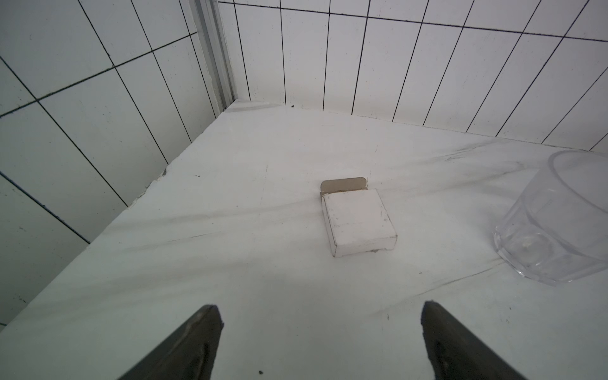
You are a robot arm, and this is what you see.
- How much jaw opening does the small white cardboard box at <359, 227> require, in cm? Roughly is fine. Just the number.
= 6
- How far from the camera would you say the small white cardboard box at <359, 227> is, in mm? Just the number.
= 199
